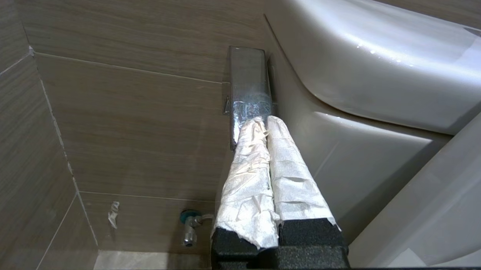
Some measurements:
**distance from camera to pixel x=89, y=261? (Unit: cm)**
Looks like 63.7 centimeters.

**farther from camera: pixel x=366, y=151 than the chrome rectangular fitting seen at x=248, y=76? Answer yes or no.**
No.

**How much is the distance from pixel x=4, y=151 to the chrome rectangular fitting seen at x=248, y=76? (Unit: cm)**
Close to 37.6 centimeters.

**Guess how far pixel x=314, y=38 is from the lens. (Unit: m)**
Estimated at 0.118 meters.

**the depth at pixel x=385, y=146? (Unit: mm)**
Roughly 124 millimeters.

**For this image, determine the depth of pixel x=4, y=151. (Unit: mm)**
About 339 millimeters.

